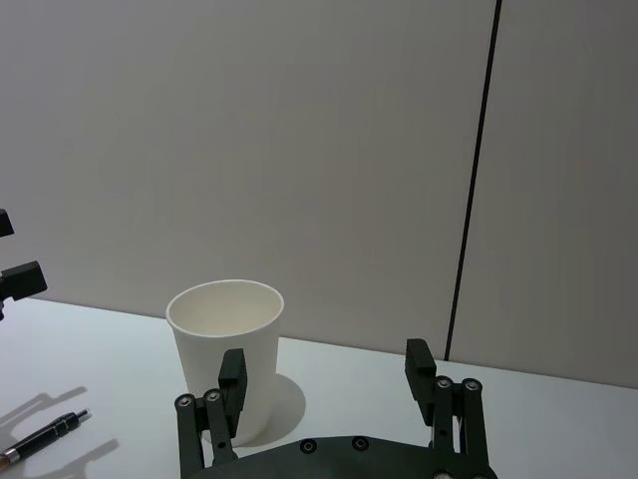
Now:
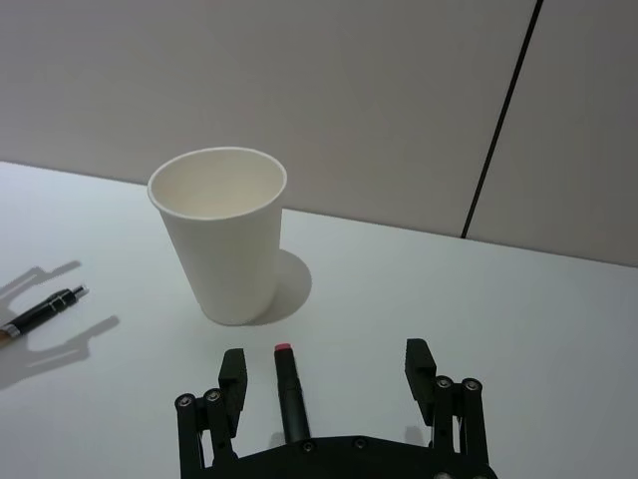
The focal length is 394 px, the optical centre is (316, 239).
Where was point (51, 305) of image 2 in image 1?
[54, 429]
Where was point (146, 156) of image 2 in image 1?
[158, 290]
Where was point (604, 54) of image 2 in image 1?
[529, 205]
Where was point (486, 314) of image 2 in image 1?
hidden
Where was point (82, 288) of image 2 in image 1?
[86, 412]
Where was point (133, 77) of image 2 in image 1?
[156, 225]
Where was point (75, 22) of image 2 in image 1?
[117, 185]
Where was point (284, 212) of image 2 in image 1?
[280, 339]
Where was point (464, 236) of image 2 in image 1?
[446, 358]
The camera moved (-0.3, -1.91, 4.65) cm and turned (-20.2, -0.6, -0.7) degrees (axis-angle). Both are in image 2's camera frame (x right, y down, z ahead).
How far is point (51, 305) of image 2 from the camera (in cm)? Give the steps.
Same point in image 1: (54, 429)
Lens distortion: small
With the camera's turn undone = (54, 429) rotated by (20.2, 0.6, 0.7) degrees = (83, 274)
Parallax in x = 83 - 51 = 32 px
Pixels from centre = 83 - 316 = -233 px
Depth = (focal length × move right - pixels from centre × move ahead) / parallax = (394 × (-0.3) - (-233) × 4.65) / 32 = (-118.2 - (-1083.45)) / 32 = 965.25 / 32 = 30.2 cm
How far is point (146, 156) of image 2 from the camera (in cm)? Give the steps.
Same point in image 1: (158, 290)
Lens distortion: small
With the camera's turn undone = (158, 290) rotated by (20.2, 0.6, 0.7) degrees = (160, 147)
Parallax in x = 160 - 146 = 14 px
Pixels from centre = 160 - 316 = -156 px
Depth = (focal length × move right - pixels from centre × move ahead) / parallax = (394 × (-0.3) - (-156) × 4.65) / 14 = (-118.2 - (-725.4)) / 14 = 607.2 / 14 = 43.4 cm
